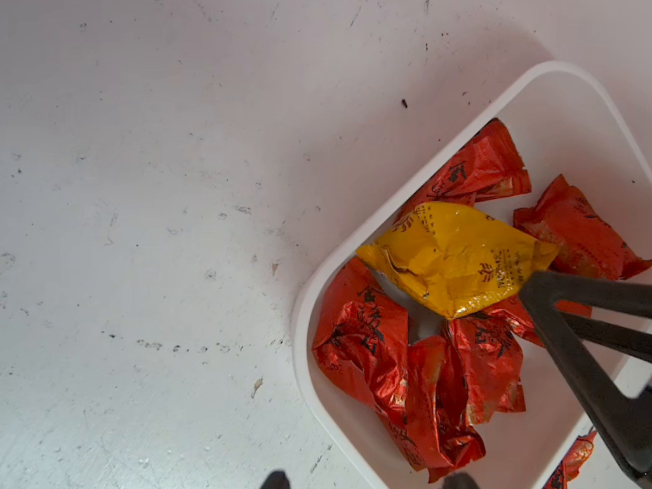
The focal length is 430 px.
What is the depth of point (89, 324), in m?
0.210
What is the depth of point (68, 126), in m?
0.210
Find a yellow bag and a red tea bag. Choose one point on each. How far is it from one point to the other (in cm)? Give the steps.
Yellow bag: pixel (454, 256), depth ≈ 22.8 cm
Red tea bag: pixel (488, 356), depth ≈ 23.7 cm
Gap in the image plane ≈ 5.6 cm
Depth gap = 23.7 − 22.8 = 0.9 cm
Total distance = √(gap in the image plane² + depth gap²) = √(5.6² + 0.9²) = 5.7 cm
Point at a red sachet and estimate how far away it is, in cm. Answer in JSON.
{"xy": [564, 221], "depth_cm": 27.9}
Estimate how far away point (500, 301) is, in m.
0.229
